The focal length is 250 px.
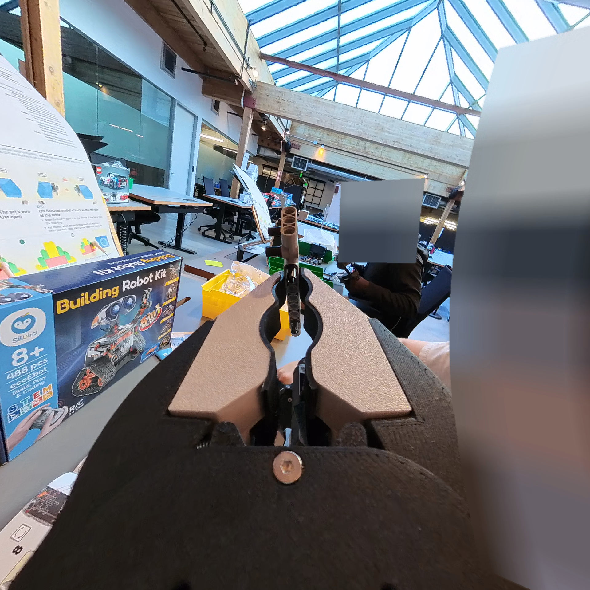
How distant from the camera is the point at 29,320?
279 mm

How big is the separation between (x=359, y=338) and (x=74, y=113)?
5.553m

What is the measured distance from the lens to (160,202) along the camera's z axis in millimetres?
2375

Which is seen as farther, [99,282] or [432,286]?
[432,286]

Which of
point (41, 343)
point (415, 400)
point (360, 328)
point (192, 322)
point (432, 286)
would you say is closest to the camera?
point (415, 400)

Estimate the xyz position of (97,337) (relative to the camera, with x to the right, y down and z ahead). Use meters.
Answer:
(-0.302, 0.065, 0.380)

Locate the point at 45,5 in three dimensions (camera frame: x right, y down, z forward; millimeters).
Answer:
(-2014, -2336, 1994)

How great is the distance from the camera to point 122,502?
4.6 centimetres

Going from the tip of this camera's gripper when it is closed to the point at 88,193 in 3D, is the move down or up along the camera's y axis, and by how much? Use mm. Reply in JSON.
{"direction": "up", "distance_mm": 184}

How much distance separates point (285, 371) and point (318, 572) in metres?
0.374

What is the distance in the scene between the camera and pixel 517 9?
13.030ft

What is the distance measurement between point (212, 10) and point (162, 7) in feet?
3.608

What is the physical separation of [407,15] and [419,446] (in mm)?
7540

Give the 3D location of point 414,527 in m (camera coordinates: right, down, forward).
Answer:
(0.020, 0.040, 0.042)

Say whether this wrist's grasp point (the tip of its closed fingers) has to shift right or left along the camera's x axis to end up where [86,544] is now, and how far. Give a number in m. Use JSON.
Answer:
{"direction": "left", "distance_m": 0.034}

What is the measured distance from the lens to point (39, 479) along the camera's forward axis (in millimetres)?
309

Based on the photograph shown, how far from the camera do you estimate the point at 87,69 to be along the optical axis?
11.994ft

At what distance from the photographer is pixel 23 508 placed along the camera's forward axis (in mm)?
269

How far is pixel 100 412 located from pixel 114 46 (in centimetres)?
593.3

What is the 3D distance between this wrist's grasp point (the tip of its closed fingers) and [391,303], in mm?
1247

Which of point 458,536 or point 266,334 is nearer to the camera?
point 458,536

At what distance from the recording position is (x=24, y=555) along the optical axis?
0.244m

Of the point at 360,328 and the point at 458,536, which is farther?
the point at 360,328

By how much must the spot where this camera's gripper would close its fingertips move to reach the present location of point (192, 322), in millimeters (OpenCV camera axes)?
(-297, 94, 568)

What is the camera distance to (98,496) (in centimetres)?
5.0

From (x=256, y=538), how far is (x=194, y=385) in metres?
0.040

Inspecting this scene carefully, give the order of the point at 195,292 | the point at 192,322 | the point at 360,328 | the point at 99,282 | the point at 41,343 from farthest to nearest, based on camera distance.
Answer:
the point at 195,292, the point at 192,322, the point at 99,282, the point at 41,343, the point at 360,328
